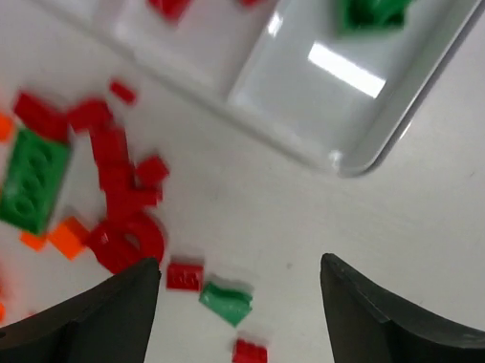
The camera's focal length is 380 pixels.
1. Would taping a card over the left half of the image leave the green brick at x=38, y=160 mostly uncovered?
no
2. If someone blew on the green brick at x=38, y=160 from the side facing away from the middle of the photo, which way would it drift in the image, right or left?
right
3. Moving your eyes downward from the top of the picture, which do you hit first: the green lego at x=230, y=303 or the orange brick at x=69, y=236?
the orange brick
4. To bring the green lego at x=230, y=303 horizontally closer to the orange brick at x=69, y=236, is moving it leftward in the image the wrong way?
no
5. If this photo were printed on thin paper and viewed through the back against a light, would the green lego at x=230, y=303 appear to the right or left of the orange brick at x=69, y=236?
left
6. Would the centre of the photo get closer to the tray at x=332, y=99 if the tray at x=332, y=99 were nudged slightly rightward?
no
